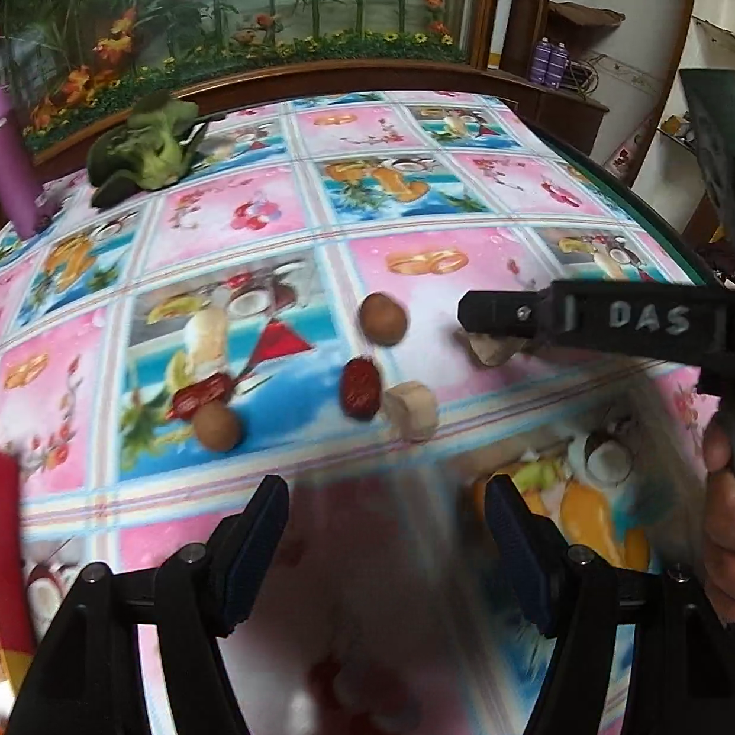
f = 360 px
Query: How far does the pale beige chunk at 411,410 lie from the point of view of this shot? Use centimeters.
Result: Approx. 14.1 cm
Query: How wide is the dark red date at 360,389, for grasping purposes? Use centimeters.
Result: Approx. 1.8 cm
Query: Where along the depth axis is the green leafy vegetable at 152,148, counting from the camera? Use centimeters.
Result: Approx. 22.2 cm
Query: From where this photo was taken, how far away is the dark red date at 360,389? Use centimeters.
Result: Approx. 14.6 cm
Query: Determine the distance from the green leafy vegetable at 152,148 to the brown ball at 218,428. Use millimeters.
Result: Approx. 288 mm
